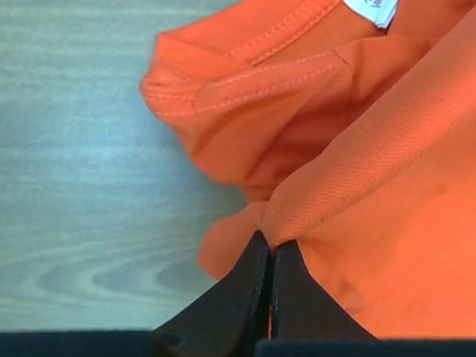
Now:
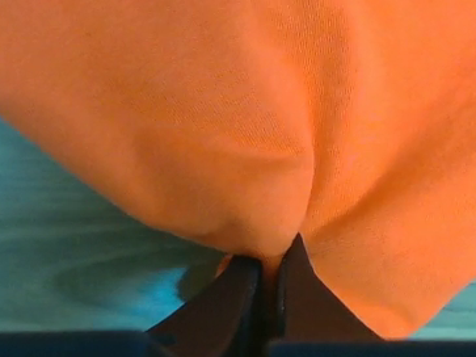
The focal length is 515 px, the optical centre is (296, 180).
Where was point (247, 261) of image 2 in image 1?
on the gripper
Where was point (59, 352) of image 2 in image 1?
on the gripper
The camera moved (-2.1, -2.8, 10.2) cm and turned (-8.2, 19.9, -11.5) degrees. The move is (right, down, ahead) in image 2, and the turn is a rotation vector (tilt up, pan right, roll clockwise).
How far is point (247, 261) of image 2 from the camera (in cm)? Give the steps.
Match in image 1: it moves with the camera, so can't triangulate
Depth ≈ 11.6 cm
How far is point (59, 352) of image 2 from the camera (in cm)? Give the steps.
Match in image 1: it moves with the camera, so can't triangulate
Depth ≈ 3.3 cm
